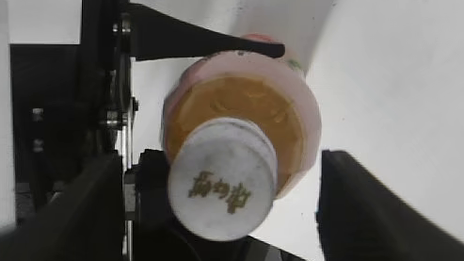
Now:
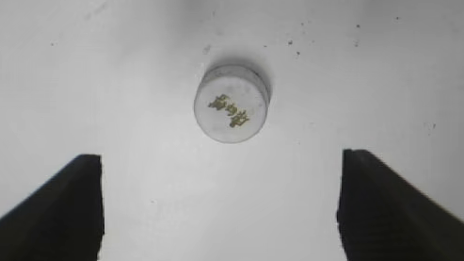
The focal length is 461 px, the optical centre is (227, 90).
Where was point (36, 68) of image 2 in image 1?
[330, 122]
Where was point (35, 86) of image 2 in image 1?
[326, 132]
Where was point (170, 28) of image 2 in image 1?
[414, 110]
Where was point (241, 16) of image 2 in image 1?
[455, 109]
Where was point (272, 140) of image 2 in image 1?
[458, 181]
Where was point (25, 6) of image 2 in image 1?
[336, 88]
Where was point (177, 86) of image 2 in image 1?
[409, 142]
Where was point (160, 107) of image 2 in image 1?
[396, 153]
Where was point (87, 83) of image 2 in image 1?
[357, 134]
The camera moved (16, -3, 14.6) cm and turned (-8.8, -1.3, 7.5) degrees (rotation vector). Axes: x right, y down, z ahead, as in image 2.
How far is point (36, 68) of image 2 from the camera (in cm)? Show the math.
Match in image 1: (330, 122)
Lens distortion: small
With the camera's turn undone = (330, 122) rotated by (8.8, 1.3, -7.5) degrees = (340, 37)
Shift in x = 340 - 36 = 304 px
Pixels from centre = 340 - 227 = 113 px
Depth = (focal length * move right - pixels from centre * move ahead) / shift = (461 * 16 - 113 * 14.6) / 304 = (7376 - 1649.8) / 304 = 5726.2 / 304 = 18.8 cm
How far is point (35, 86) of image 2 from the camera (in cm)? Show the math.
Match in image 1: (326, 132)
Lens distortion: small
With the camera's turn undone = (326, 132) rotated by (8.8, 1.3, -7.5) degrees = (337, 47)
Shift in x = 337 - 35 = 302 px
Pixels from centre = 337 - 227 = 110 px
Depth = (focal length * move right - pixels from centre * move ahead) / shift = (461 * 16 - 110 * 14.6) / 302 = (7376 - 1606) / 302 = 5770 / 302 = 19.1 cm
